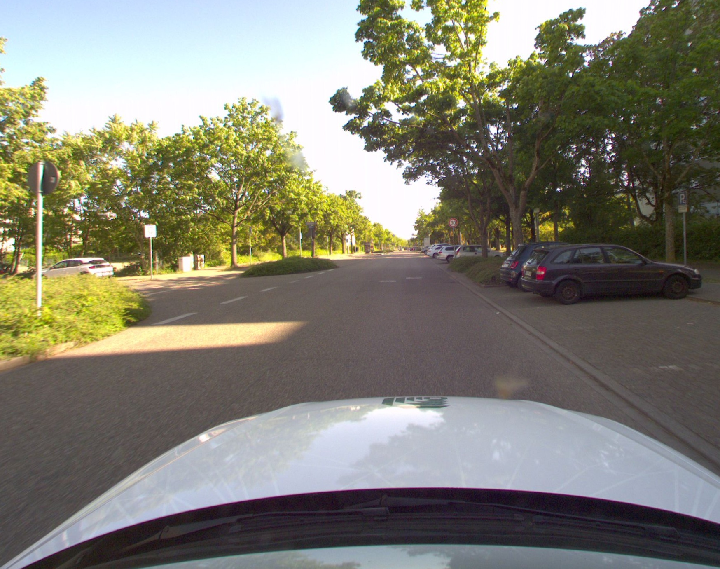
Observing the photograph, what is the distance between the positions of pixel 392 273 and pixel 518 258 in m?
11.3

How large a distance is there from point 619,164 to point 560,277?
16969 millimetres

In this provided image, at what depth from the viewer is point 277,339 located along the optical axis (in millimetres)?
6898

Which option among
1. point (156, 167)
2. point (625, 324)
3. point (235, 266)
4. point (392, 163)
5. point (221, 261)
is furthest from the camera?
point (221, 261)

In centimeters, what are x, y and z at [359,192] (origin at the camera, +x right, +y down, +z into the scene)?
(25, -1389, 6048)

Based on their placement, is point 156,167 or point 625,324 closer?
point 625,324

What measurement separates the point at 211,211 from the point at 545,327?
92.3ft

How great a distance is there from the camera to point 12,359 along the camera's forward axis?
6.24m

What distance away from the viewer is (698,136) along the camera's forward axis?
41.8 feet

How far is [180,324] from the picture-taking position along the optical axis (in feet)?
29.5

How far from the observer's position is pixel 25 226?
91.5 feet

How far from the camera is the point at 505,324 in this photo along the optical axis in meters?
7.59

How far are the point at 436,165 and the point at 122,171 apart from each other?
21822 mm

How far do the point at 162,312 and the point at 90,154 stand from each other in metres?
22.4

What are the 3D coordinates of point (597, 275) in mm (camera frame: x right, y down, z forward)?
(5644, -190, 8831)

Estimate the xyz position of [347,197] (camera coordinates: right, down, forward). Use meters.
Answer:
(-1.64, -12.91, 59.73)

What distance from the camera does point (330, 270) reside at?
26800 mm

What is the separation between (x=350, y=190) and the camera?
60.1 m

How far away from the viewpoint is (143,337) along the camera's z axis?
783 centimetres

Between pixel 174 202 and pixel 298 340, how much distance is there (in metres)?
23.8

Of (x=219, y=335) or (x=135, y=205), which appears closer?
(x=219, y=335)

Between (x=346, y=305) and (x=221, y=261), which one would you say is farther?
(x=221, y=261)

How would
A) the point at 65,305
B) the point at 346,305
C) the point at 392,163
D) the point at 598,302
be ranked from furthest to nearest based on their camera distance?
the point at 392,163 → the point at 346,305 → the point at 598,302 → the point at 65,305
